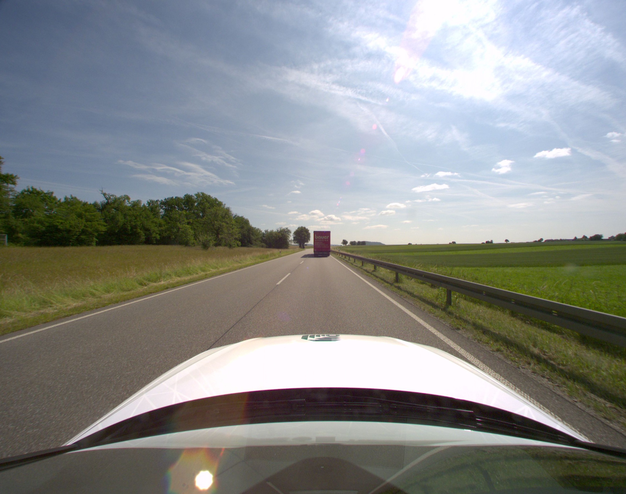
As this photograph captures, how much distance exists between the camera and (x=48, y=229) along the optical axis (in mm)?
46345

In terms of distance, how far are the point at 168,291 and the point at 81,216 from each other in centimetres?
6378

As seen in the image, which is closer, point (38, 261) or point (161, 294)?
point (161, 294)

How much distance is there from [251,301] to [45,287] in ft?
24.5

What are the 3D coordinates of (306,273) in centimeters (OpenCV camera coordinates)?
(-61, 158, 1346)

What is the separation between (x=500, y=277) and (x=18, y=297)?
3321cm

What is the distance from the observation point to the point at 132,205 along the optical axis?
67.6 meters

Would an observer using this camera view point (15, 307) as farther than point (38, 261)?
No

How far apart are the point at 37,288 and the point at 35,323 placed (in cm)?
370

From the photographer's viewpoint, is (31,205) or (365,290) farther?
(31,205)

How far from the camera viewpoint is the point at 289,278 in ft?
37.7

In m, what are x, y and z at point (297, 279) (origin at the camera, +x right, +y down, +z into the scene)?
(-0.94, 1.58, 10.97)

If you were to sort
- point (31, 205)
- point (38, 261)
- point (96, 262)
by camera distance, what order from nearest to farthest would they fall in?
point (38, 261)
point (96, 262)
point (31, 205)

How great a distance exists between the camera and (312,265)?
19227 millimetres

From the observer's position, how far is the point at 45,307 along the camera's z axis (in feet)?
22.5

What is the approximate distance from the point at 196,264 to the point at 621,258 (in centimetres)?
5979

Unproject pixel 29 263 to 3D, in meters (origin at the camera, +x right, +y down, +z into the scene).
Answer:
(-21.54, 1.29, 17.54)

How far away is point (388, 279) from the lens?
34.2 ft

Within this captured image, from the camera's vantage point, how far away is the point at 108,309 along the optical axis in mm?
6135

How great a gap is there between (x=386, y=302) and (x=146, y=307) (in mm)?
6362

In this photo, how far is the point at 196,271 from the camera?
15.3m

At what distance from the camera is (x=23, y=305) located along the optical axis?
6429 millimetres

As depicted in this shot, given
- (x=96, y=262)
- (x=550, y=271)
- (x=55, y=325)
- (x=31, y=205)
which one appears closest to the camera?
(x=55, y=325)
